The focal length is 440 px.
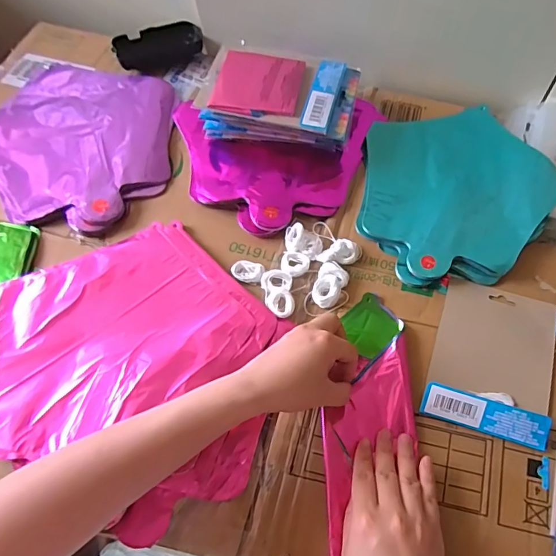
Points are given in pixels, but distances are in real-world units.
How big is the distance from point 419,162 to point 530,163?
0.13 metres

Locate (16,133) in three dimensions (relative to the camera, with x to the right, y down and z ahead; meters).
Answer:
(-0.308, -0.170, 0.585)

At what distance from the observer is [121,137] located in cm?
56.1

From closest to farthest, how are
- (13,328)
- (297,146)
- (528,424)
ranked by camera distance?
(528,424)
(13,328)
(297,146)

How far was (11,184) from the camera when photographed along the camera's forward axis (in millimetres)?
541

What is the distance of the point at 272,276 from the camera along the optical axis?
0.45 metres

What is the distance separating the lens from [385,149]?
534 mm

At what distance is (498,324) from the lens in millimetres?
416

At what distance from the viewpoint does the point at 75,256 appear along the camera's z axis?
1.592ft

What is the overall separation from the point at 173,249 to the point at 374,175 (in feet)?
0.80

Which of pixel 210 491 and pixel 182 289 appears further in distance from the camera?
pixel 182 289

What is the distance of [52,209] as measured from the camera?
516 millimetres

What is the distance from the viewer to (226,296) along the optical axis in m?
0.44

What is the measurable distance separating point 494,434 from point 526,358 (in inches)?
3.43

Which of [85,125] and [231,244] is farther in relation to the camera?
[85,125]

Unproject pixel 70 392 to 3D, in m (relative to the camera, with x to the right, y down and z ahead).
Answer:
(-0.180, 0.102, 0.406)

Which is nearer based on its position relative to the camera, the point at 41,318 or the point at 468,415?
the point at 468,415

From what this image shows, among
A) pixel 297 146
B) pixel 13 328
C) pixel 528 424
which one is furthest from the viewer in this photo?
pixel 297 146

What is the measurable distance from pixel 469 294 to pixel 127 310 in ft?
1.13

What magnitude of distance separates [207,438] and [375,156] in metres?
0.38

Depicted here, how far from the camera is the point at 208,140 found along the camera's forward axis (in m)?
0.56

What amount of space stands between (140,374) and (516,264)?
15.64 inches

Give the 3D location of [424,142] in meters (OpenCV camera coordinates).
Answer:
(0.184, -0.167, 0.538)
